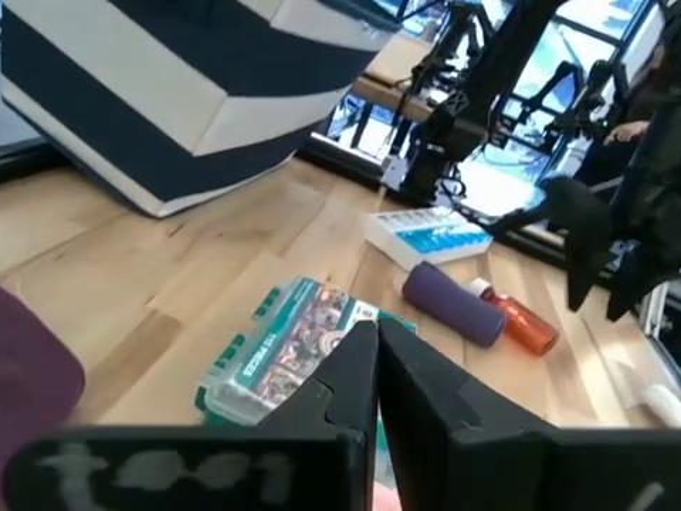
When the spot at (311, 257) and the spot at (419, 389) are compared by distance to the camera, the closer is the spot at (419, 389).
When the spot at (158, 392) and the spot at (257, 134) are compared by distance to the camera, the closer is the spot at (158, 392).
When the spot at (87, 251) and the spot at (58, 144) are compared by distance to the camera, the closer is the spot at (87, 251).
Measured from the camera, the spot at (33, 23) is 38.8cm away.
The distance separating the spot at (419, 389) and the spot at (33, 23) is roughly 47.2cm.
